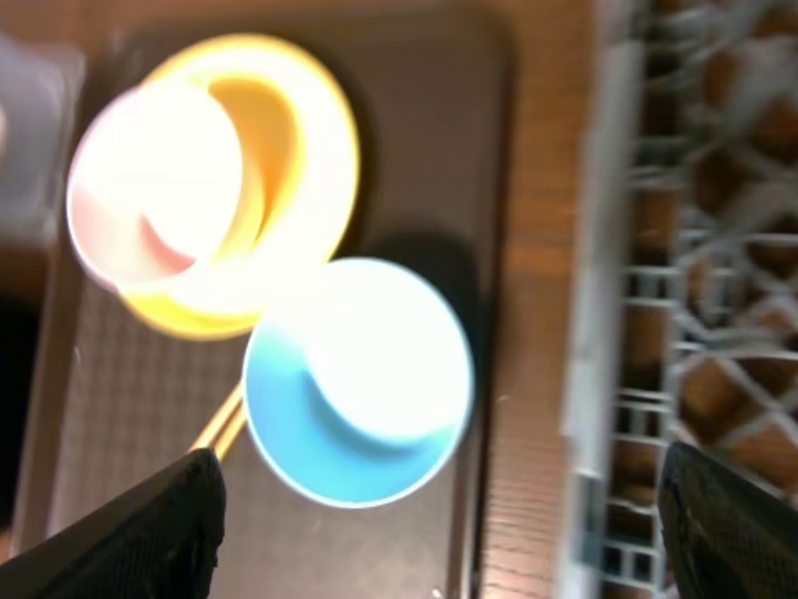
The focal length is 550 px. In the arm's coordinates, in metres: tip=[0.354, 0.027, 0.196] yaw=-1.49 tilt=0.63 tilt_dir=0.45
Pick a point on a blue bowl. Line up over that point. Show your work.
Blue bowl: at (356, 381)
Spot straight below the gripper: (529, 417)
Offset right in the picture ≈ -0.095 m
Offset up in the picture ≈ 0.018 m
Picture right, in the arm's axes = (cos(yaw), sin(yaw)) = (cos(-1.49), sin(-1.49)) = (0.081, -0.997)
Picture up, in the arm's axes = (-sin(yaw), cos(yaw)) = (0.997, 0.081)
Move = offset right · picture right + offset up · picture up = -0.095 · (0.081, -0.997) + 0.018 · (0.997, 0.081) = (0.010, 0.096) m
Target = tip + move = (0.354, 0.027) + (0.010, 0.096) = (0.364, 0.123) m
Length of the move = √(0.010² + 0.096²) = 0.097 m
Already lined up (within 0.02 m)? 0.097 ≥ 0.02, so no
